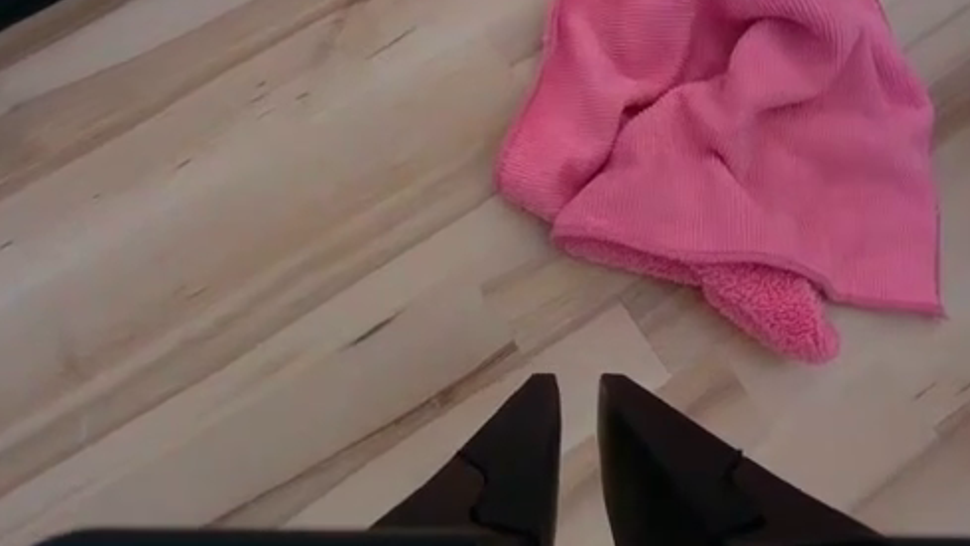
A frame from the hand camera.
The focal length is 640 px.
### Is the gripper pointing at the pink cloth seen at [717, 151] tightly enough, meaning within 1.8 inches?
nope

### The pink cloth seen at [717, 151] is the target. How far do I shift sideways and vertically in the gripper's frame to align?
right: 2.9 inches / up: 0.8 inches

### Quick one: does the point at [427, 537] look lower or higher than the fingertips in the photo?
lower

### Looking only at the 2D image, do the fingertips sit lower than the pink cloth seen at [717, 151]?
yep

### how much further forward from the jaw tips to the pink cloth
7.2 inches

